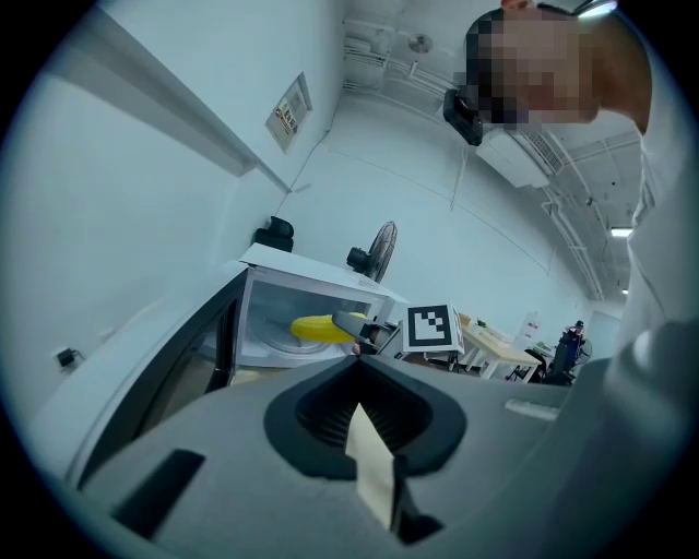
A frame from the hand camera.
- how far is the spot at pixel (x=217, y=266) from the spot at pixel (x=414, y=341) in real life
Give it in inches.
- About 56 inches.
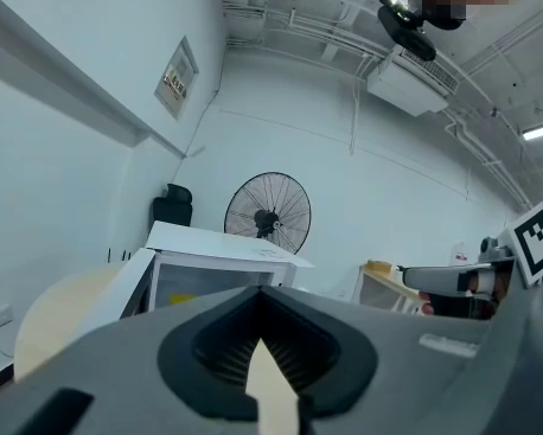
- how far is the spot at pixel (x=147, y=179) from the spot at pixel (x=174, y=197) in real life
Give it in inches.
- About 13 inches.
